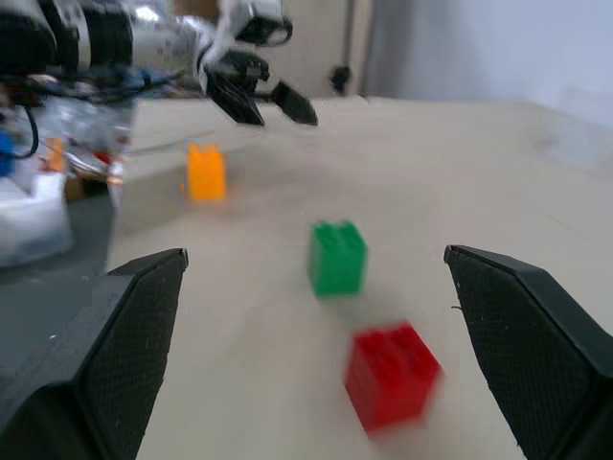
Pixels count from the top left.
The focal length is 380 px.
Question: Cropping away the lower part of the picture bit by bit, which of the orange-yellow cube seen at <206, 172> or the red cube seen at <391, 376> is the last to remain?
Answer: the orange-yellow cube

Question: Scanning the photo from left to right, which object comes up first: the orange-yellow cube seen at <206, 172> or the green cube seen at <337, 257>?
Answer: the orange-yellow cube

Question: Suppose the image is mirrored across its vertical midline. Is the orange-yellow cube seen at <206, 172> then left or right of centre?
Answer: right

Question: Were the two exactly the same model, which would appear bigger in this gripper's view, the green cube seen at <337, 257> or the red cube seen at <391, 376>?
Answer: the red cube

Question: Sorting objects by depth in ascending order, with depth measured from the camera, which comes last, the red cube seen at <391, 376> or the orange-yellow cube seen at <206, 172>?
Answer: the orange-yellow cube

